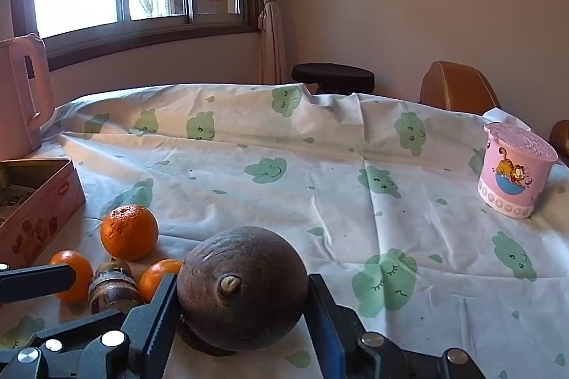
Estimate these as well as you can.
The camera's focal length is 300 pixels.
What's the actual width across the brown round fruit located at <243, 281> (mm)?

around 46 millimetres

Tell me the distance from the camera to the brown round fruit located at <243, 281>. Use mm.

around 91 millimetres

